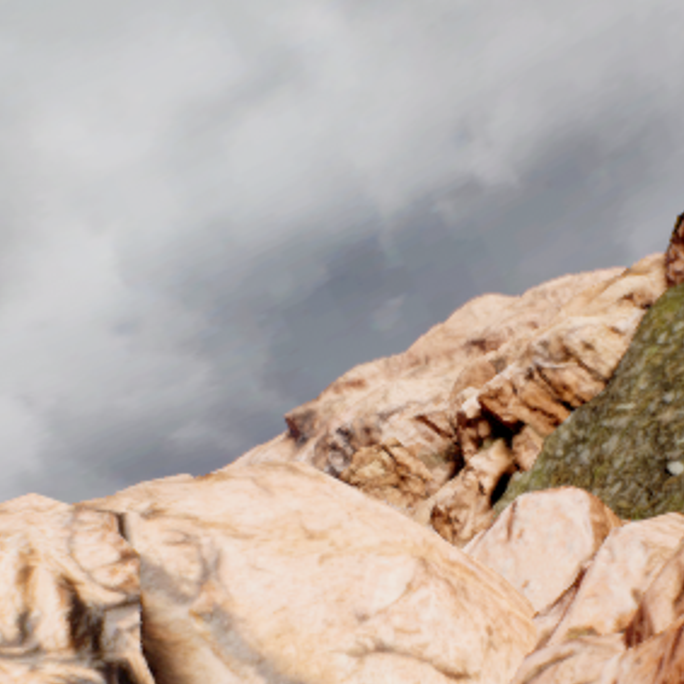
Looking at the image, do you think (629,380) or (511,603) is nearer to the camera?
(511,603)

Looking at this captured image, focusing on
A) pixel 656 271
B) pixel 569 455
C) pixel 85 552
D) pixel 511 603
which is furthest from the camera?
pixel 656 271

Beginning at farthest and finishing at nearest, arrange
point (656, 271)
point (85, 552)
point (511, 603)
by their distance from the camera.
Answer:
point (656, 271) → point (511, 603) → point (85, 552)

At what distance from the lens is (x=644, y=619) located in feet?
37.2

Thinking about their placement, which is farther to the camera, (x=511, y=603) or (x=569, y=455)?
(x=569, y=455)

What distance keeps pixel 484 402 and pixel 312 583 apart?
4436 centimetres

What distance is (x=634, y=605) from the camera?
540 inches

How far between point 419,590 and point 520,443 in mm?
41202

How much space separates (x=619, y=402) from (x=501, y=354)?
54.4 feet

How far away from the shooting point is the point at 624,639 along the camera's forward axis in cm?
1220

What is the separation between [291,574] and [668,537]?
783 cm

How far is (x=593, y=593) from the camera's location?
47.6 ft

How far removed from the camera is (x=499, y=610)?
52.1 ft

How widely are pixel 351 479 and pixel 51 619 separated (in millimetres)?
55254

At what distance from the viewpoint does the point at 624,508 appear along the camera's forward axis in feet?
133

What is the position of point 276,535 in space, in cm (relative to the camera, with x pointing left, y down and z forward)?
(131, 413, 1614)

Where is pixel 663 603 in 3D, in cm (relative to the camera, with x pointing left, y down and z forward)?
(-504, 407, 1107)

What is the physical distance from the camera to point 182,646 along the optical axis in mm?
12732

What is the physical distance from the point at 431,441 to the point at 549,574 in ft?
155

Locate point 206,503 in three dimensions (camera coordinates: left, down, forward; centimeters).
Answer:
(284, 359, 1690)

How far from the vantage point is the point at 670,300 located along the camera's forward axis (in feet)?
173

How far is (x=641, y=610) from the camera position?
11.5 m

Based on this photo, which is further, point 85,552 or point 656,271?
point 656,271
